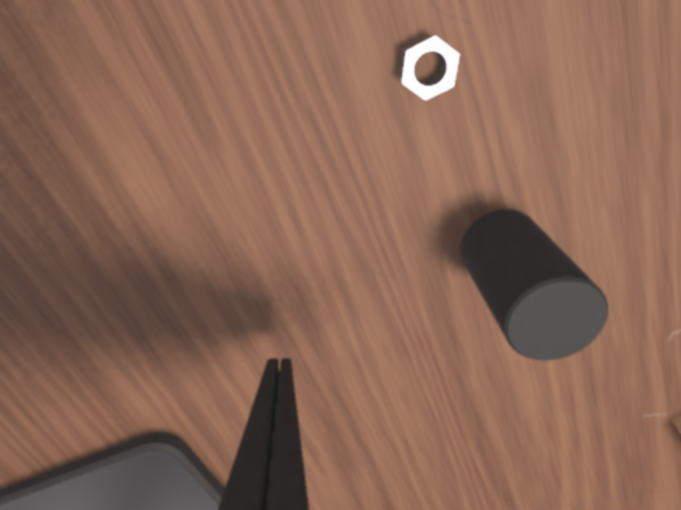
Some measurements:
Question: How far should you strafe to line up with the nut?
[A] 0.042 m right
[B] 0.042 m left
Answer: A

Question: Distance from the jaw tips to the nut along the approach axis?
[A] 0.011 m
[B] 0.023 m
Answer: B

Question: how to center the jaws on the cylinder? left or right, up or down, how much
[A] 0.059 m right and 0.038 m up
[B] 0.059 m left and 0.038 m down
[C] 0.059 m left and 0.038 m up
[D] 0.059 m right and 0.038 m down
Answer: A

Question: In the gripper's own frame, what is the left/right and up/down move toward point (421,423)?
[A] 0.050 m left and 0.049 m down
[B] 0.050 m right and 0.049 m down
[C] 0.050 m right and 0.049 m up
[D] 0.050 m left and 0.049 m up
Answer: B

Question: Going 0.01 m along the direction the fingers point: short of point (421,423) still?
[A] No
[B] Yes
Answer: B

